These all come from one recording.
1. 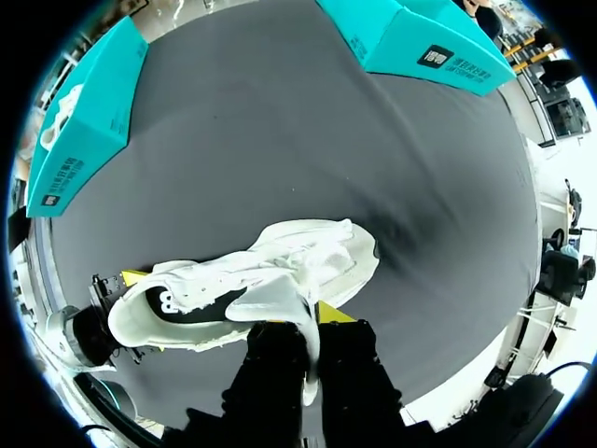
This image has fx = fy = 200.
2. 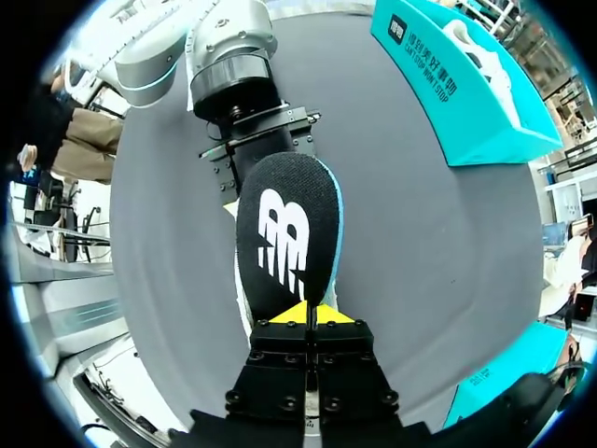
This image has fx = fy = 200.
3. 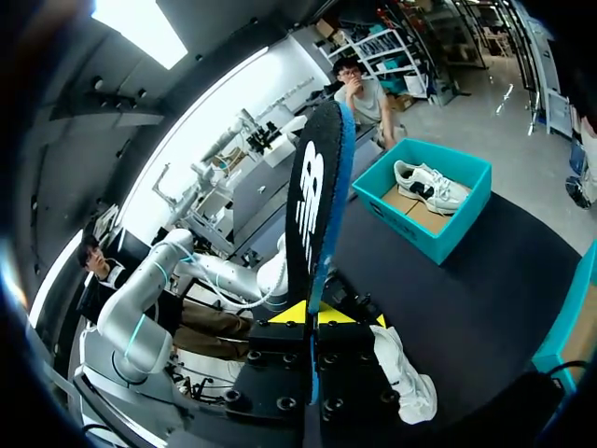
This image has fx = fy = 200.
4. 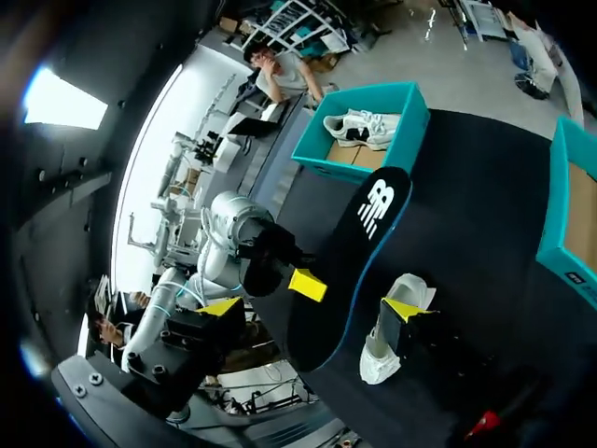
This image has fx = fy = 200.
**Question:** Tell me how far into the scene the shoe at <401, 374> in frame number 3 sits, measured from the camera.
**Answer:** The depth is 29.1 centimetres.

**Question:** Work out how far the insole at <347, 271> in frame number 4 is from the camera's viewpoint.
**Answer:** Somewhere near 18.8 centimetres.

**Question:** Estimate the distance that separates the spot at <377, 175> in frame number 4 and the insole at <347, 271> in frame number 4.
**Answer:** About 10.4 centimetres, straight-line.

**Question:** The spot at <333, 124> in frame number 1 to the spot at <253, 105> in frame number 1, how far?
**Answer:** 10.7 centimetres

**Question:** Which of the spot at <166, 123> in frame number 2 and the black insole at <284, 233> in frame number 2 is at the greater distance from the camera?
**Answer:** The spot at <166, 123> in frame number 2 is deeper.

